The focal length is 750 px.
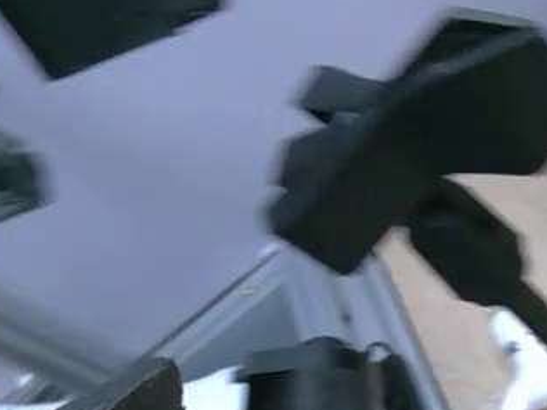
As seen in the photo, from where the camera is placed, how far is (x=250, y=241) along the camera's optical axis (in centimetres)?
71.5

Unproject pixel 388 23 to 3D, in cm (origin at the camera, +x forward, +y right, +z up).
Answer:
(60.6, 9.3, 14.4)

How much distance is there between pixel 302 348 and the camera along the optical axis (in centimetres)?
40.7

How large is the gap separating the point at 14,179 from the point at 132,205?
1.721 feet

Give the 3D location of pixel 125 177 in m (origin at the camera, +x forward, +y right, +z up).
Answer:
(0.655, -0.119, 0.021)

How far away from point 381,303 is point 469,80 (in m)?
0.456

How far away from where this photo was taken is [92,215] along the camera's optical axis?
67.1 centimetres

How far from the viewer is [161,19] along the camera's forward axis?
22.7 centimetres

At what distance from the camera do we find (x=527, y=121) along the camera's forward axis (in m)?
0.153

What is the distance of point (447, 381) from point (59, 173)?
0.352m

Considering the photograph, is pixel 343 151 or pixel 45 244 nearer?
pixel 343 151

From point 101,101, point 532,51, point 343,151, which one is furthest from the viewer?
point 101,101

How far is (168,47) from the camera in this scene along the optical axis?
1.951 ft

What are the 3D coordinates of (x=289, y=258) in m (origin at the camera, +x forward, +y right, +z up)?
(0.702, 0.017, -0.050)

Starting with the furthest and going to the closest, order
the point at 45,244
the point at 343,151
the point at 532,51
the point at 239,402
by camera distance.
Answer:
the point at 45,244 > the point at 239,402 > the point at 343,151 > the point at 532,51

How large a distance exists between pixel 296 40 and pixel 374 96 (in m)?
0.451

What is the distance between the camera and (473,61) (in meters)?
0.146

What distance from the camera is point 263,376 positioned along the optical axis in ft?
1.327

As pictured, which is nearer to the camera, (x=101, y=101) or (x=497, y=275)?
(x=497, y=275)

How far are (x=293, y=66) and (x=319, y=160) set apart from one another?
455 millimetres

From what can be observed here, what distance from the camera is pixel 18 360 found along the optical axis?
68.7 cm

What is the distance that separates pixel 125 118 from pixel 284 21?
0.480ft
